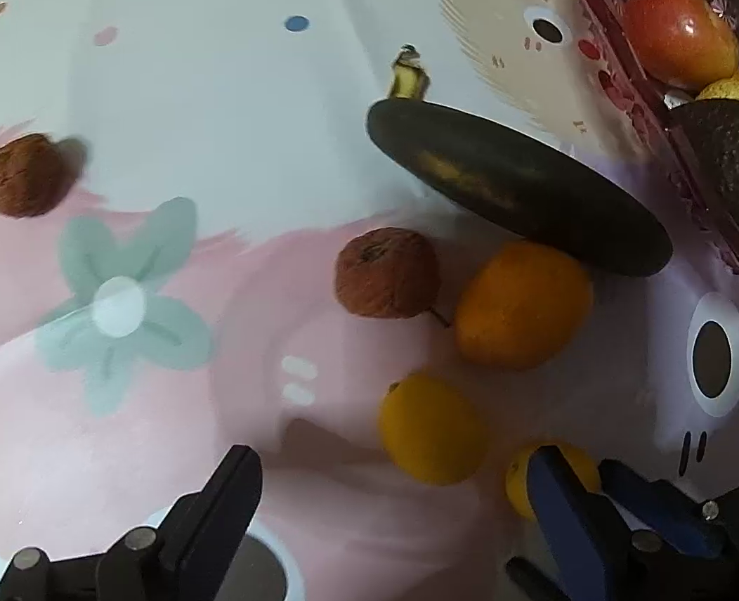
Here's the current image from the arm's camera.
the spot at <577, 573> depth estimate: 6.6 cm
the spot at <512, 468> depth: 13.7 cm
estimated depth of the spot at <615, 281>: 16.7 cm
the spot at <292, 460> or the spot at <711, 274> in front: the spot at <292, 460>
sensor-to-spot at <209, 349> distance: 13.7 cm
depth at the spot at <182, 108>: 14.6 cm
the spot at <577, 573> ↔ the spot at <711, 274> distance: 19.7 cm
